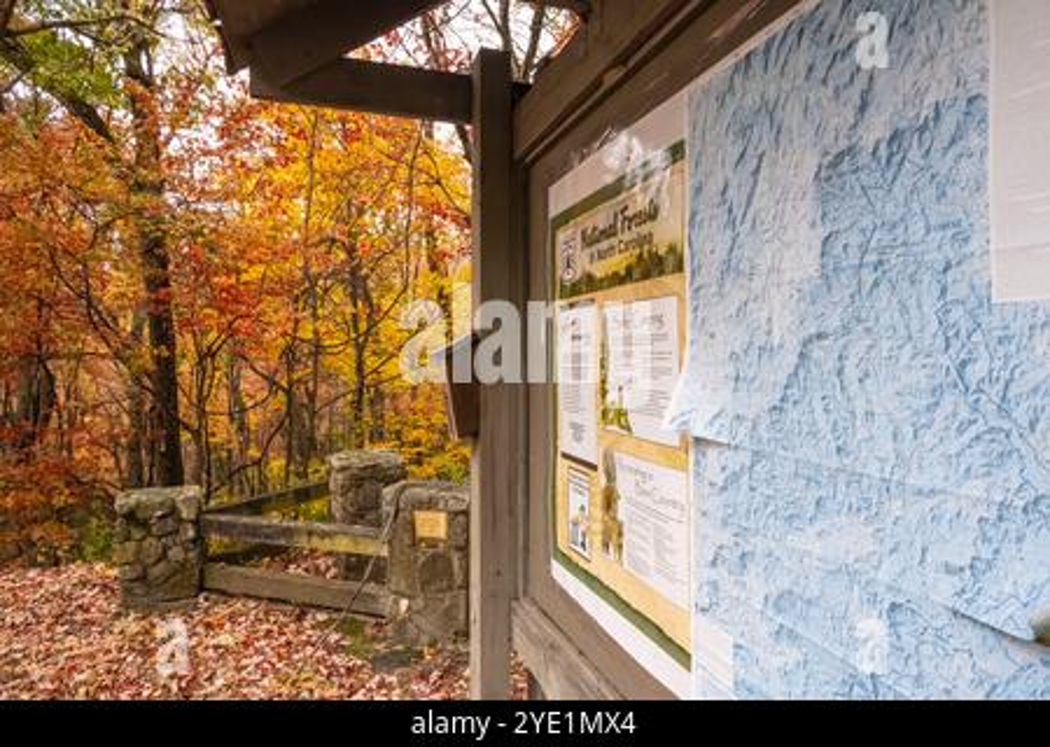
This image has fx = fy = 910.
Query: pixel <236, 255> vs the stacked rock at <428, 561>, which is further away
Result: Pixel <236, 255>.
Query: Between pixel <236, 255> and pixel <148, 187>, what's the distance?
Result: 75.5 cm.
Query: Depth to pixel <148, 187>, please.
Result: 647.2 cm.
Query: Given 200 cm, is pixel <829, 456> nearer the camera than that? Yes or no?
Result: Yes.
